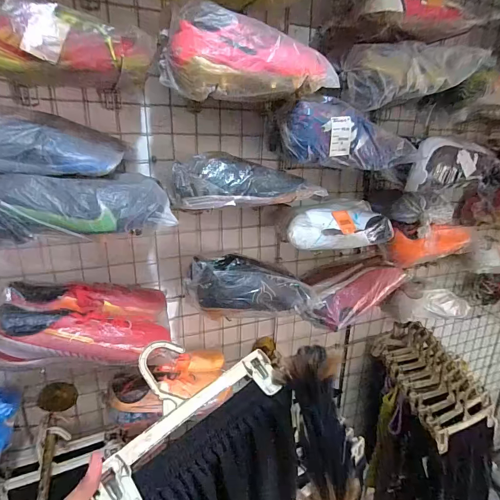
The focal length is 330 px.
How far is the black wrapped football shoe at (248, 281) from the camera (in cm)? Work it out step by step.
Edges: (185, 288), (309, 286)
Actual size across the line of sight ≈ 25.7 cm
Apparent size = sqrt((309 - 185)^2 + (288 - 286)^2) = 124 px
Distance = focal length * actual size / apparent size = 330 * 25.7 / 124 = 68.4 cm
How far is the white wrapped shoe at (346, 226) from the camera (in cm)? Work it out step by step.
Edges: (286, 230), (393, 227)
Actual size across the line of sight ≈ 22.7 cm
Apparent size = sqrt((393 - 286)^2 + (230 - 227)^2) = 107 px
Distance = focal length * actual size / apparent size = 330 * 22.7 / 107 = 70.0 cm
